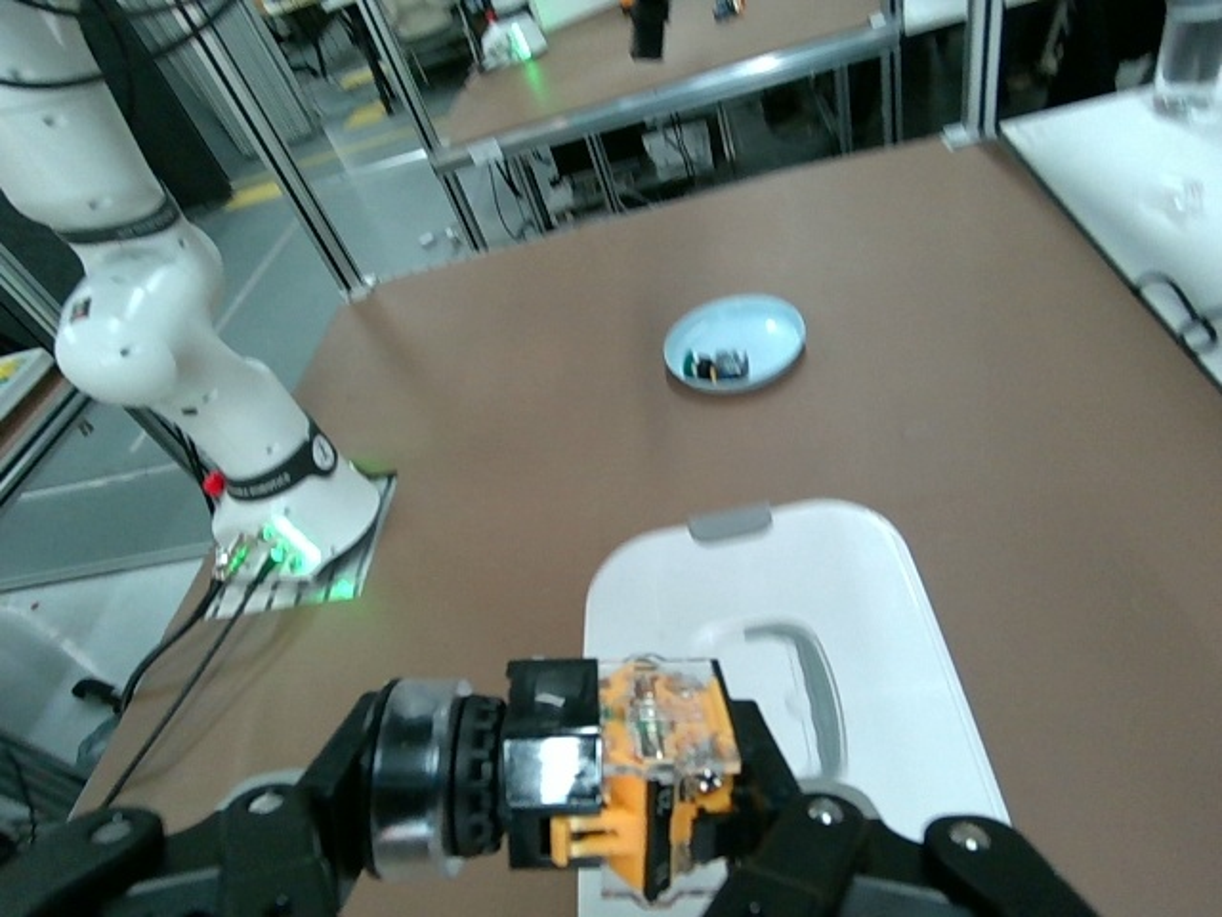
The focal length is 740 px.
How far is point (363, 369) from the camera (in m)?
1.212
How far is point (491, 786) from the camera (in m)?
0.122
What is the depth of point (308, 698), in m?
0.763
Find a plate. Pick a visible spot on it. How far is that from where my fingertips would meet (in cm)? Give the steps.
Where the fingertips would meet: at (566, 731), depth: about 16.4 cm
Plate: at (732, 344), depth: about 96.3 cm
Ahead = object depth - fingertip depth = 96.3 - 16.4 = 79.9 cm
Right of the fingertips: about 16.3 cm
Down from the fingertips: about -21.2 cm
Distance = sqrt(ahead^2 + right^2 + down^2) = sqrt(79.9^2 + 16.3^2 + (-21.2)^2) = 84.3 cm
